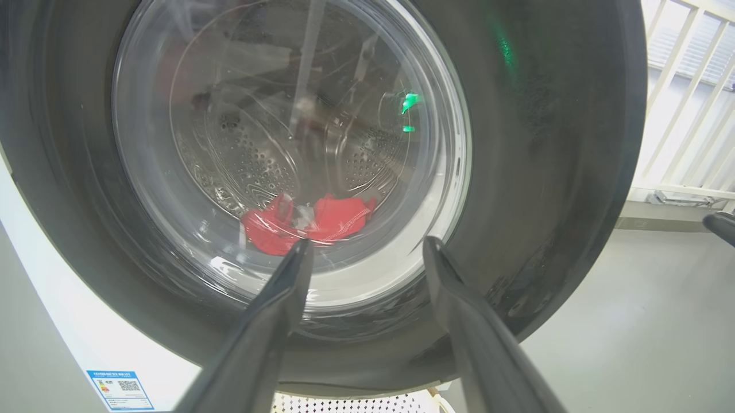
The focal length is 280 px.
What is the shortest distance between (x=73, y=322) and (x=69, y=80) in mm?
304

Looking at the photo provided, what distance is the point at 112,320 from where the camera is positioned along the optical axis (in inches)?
13.00

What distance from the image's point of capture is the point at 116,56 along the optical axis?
0.22 metres

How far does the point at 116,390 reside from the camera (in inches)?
15.35

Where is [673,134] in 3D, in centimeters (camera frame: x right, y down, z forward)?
(142.5, -31.4, 122.0)

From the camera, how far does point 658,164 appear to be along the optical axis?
1286 mm

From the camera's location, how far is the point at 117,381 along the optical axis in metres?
0.38

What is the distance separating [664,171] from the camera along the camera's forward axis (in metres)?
1.29

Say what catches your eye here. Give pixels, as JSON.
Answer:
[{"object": "clothes", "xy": [328, 221]}]

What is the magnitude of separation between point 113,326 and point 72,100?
282 mm

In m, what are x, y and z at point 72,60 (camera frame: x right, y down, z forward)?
(-0.228, -0.109, 0.199)

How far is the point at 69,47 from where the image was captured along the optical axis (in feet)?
0.64

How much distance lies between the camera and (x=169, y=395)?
40.9 cm
